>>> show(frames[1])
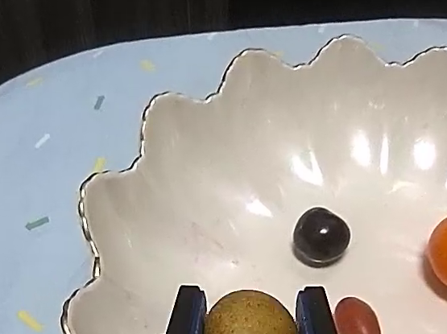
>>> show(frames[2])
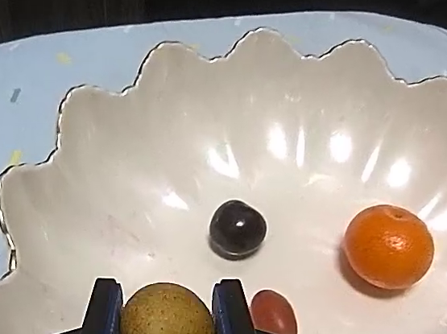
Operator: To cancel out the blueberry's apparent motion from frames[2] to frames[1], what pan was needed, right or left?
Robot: right
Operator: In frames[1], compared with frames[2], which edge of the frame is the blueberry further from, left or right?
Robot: left
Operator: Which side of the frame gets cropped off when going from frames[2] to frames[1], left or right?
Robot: right
